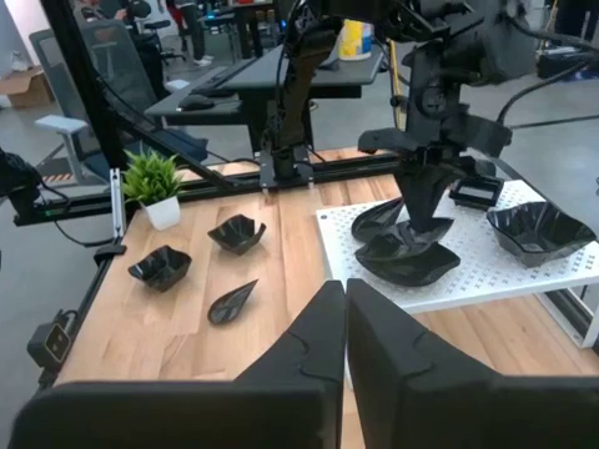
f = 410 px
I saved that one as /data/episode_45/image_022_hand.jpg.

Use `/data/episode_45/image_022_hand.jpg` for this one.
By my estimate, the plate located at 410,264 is 17 in from the camera.
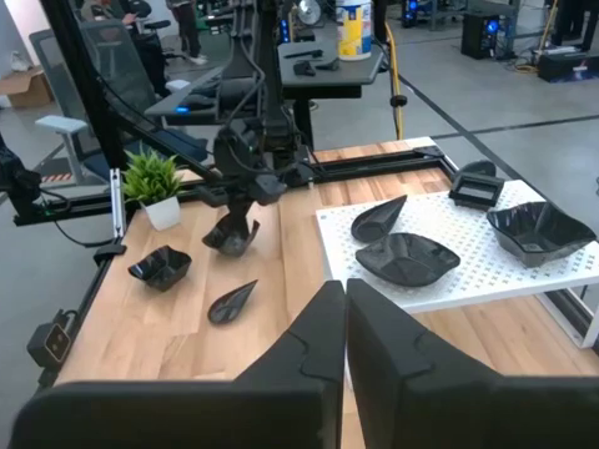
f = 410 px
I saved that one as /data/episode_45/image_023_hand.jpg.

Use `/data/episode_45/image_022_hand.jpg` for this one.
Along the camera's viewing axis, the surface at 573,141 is 109 in out.
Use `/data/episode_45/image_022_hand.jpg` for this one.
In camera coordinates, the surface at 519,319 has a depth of 22 in.
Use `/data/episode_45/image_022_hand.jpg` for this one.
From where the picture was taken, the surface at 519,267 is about 18 in away.
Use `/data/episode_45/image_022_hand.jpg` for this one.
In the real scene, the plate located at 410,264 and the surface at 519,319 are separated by 9 in, point to point.
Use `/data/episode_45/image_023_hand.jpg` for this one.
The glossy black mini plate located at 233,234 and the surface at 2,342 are 64 in apart.
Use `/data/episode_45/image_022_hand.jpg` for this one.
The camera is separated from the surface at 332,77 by 46 in.
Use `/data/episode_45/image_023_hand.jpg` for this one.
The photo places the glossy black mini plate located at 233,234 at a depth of 30 in.
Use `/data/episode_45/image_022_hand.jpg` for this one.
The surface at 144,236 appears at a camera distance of 33 in.
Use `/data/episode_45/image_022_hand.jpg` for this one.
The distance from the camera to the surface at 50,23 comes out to 28 in.
